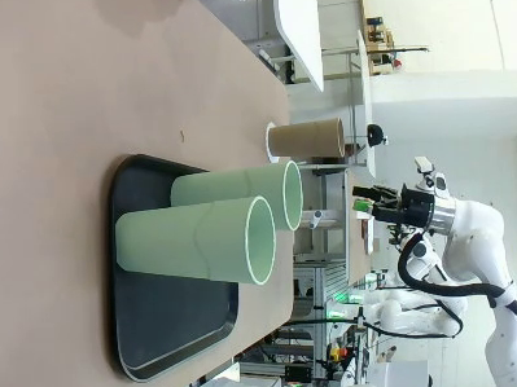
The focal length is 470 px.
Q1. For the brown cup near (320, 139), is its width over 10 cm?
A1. No.

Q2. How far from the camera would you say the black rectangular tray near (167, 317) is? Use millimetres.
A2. Roughly 613 mm.

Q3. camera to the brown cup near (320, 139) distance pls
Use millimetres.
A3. Roughly 957 mm.

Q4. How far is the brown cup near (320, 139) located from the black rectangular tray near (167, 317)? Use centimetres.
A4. Roughly 54 cm.

